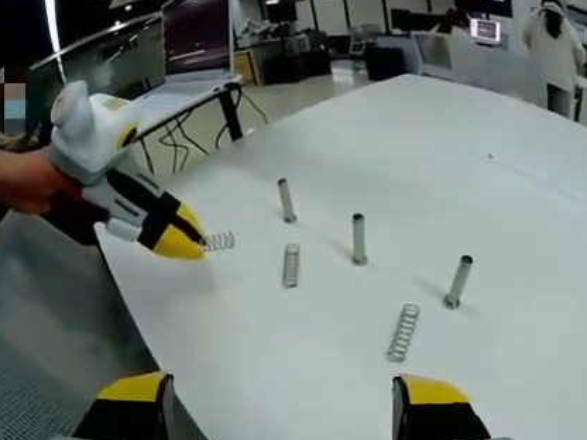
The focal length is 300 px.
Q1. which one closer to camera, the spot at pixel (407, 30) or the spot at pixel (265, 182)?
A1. The spot at pixel (265, 182).

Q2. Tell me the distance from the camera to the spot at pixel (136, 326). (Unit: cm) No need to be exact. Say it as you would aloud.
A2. Twenty-nine centimetres.

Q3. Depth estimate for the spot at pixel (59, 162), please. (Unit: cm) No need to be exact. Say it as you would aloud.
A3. Twenty centimetres.

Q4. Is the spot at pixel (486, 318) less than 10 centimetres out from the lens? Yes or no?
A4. No.

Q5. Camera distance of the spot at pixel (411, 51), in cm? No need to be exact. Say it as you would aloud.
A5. Three hundred seventy-four centimetres.

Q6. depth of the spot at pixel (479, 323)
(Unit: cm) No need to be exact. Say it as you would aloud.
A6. Twenty-two centimetres.

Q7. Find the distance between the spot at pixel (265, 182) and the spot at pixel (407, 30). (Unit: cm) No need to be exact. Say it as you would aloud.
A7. Five hundred thirty-four centimetres.

